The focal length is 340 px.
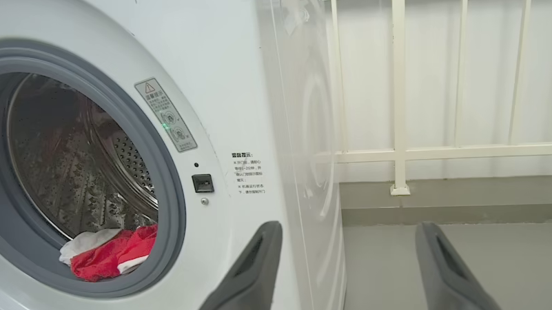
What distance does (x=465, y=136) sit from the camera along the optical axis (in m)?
1.258

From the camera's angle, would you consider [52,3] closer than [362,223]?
Yes

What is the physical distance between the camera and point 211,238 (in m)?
0.427

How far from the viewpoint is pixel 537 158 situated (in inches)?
47.93

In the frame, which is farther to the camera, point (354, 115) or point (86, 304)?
point (354, 115)

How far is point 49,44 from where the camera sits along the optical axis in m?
0.411

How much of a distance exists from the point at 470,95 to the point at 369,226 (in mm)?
639

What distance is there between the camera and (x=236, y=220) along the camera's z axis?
0.390 meters

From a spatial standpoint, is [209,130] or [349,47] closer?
[209,130]

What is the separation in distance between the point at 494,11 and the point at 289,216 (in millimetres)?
1218

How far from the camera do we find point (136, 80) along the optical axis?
0.394m

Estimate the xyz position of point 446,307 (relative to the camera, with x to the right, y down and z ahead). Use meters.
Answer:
(0.041, 0.037, 0.073)

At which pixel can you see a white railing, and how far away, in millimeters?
[517,150], 1115 millimeters

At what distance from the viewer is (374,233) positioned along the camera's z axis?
1.160 meters

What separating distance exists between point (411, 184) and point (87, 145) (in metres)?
1.120

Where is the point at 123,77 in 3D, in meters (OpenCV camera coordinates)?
(-0.157, -0.079, 0.398)

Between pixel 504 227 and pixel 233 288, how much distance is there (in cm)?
125.6

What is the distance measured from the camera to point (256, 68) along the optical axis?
33.6 centimetres
